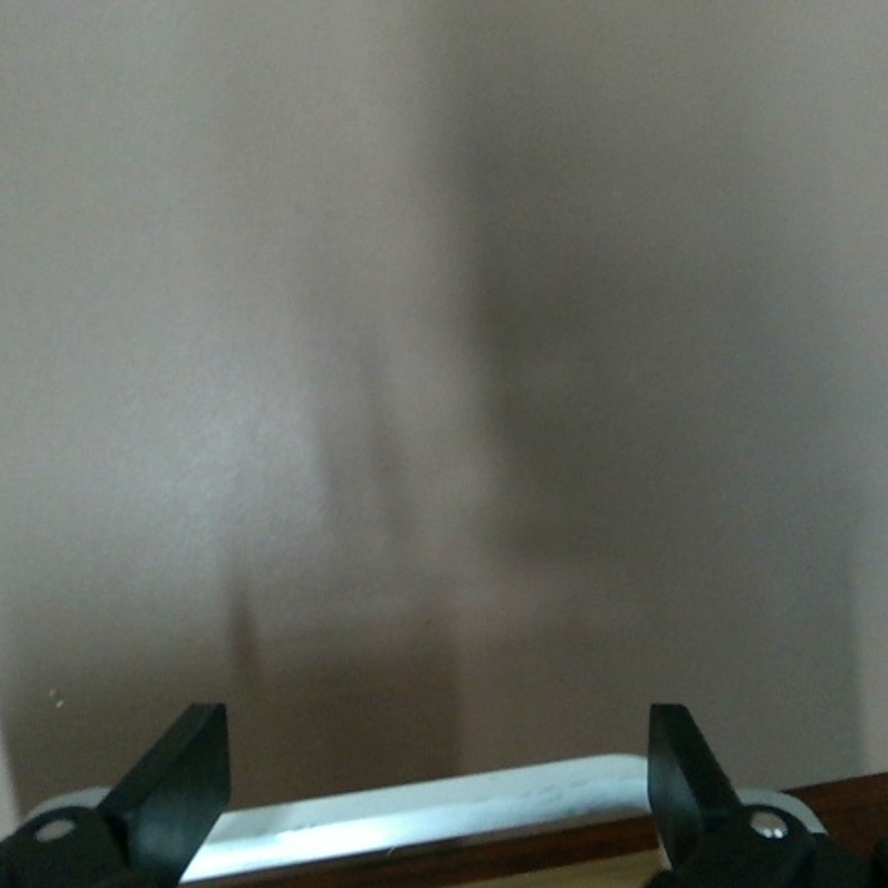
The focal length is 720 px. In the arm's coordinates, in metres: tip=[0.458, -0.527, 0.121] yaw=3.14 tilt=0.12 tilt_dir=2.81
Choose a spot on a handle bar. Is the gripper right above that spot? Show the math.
Handle bar: pixel (443, 816)
Going straight down, the gripper lands at: (424, 566)
Error right in the image ≈ 0.000 m
Error up in the image ≈ -0.022 m
Image right, in the arm's axes = (cos(yaw), sin(yaw)) = (cos(3.14), sin(3.14)) = (-1.000, 0.002)
Image up, in the arm's axes = (-sin(yaw), cos(yaw)) = (-0.002, -1.000)
Move = error right * image right + error up * image up = 0.000 * (-1.000, 0.002) + (-0.022) * (-0.002, -1.000) = (0.000, 0.022) m
New position = tip + move = (0.458, -0.527) + (0.000, 0.022) = (0.458, -0.505) m
Distance to move = sqrt(0.000^2 + 0.022^2) = 0.022 m
Lined up (within 0.02 m)? 0.022 >= 0.02, so no
